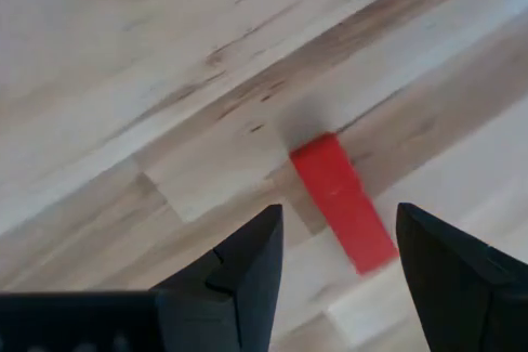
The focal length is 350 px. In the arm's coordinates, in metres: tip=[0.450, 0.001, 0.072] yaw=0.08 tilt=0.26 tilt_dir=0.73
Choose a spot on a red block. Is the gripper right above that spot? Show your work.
Red block: pixel (329, 177)
Spot straight below the gripper: (306, 170)
Gap right in the picture ~ 0.012 m
Gap up in the picture ~ -0.004 m
Picture right, in the arm's axes = (cos(yaw), sin(yaw)) = (cos(0.08), sin(0.08)) = (0.997, 0.080)
Picture up, in the arm's axes = (-sin(yaw), cos(yaw)) = (-0.080, 0.997)
Move = gap right * picture right + gap up * picture up = 0.012 * (0.997, 0.080) + (-0.004) * (-0.080, 0.997) = (0.012, -0.003) m
Target = tip + move = (0.450, 0.001) + (0.012, -0.003) = (0.462, -0.002) m
Distance to move = sqrt(0.012**2 + (-0.003)**2) = 0.012 m
Lined up (within 0.02 m)? 0.012 < 0.02, so yes
